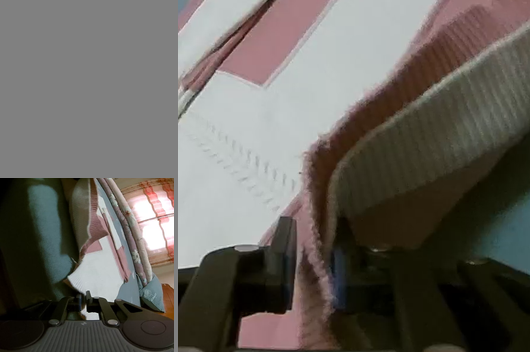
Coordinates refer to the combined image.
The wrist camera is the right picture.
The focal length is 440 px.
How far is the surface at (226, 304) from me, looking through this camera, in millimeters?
80mm or so.

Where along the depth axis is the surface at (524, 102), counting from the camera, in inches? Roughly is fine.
Roughly 6in.

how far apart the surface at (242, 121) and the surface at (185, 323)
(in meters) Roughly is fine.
I'd say 0.25m.

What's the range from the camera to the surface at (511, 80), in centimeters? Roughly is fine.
The surface at (511, 80) sits about 15cm away.

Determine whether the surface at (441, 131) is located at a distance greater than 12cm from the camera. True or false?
true

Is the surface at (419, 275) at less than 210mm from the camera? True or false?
true

